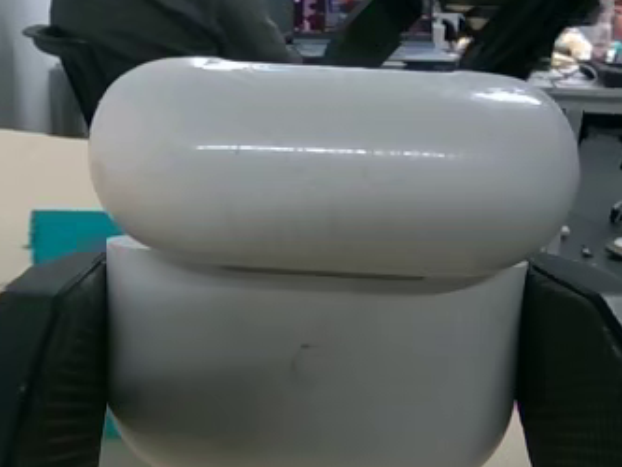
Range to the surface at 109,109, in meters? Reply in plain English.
Around 0.082 m.
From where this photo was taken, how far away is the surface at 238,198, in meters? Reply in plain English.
Somewhere near 0.076 m.
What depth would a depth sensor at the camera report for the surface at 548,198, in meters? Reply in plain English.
It's roughly 0.080 m from the lens.
